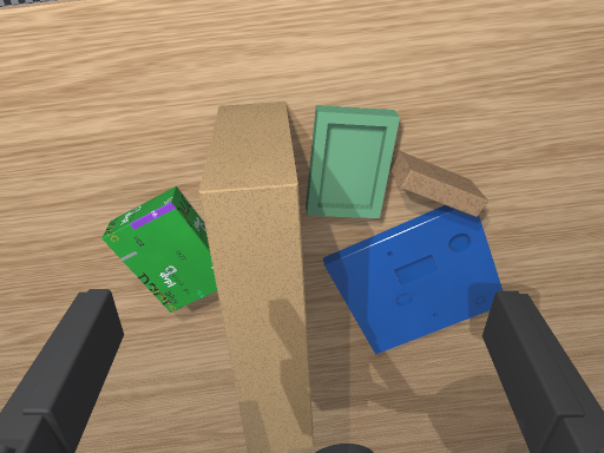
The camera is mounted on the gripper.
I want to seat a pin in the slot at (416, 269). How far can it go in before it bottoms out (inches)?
0.3 in
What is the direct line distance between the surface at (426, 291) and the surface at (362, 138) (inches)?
6.3 in
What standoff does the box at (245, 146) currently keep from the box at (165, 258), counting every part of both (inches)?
0.2 in
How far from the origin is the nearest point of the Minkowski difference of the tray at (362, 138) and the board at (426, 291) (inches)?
1.0 in
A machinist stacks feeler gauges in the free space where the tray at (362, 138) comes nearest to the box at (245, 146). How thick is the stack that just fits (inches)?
0.4 in
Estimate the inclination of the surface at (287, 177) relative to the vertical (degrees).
0°
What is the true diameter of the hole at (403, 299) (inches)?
0.6 in
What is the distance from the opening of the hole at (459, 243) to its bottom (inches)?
0.3 in
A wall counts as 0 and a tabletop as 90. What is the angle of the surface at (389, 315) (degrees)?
90°
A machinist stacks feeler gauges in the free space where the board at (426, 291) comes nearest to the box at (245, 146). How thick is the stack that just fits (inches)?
0.9 in
